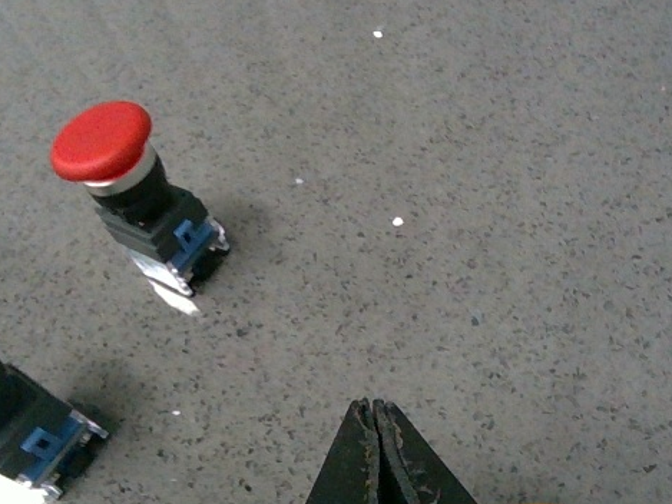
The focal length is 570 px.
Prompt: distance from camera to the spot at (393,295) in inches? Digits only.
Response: 8.6

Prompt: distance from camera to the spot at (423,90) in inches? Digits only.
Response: 11.3

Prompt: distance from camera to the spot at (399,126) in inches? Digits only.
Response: 10.9

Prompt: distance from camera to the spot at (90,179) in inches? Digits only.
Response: 7.5

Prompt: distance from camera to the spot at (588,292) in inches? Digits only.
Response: 8.0

